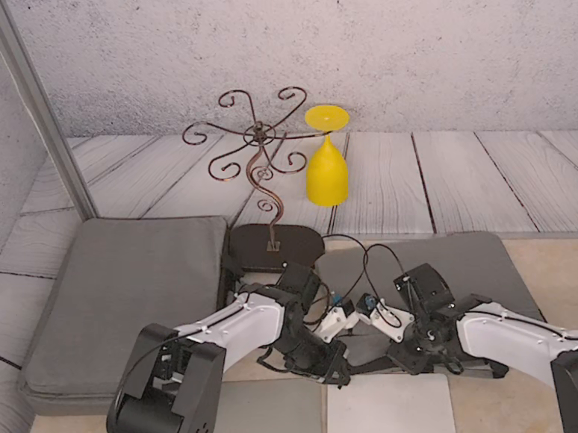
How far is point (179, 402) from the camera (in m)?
0.553
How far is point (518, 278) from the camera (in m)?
1.138
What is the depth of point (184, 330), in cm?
60.0
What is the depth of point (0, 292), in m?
0.903
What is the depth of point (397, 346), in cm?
91.0
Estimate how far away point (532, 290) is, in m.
1.112
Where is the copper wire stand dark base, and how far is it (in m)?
(274, 245), 1.192 m
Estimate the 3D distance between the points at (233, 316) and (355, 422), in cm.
36.9
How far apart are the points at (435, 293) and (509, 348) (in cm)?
18.3
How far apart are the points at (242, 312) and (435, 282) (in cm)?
29.3
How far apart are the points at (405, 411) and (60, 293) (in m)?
0.659
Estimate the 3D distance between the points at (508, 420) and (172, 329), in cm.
61.6
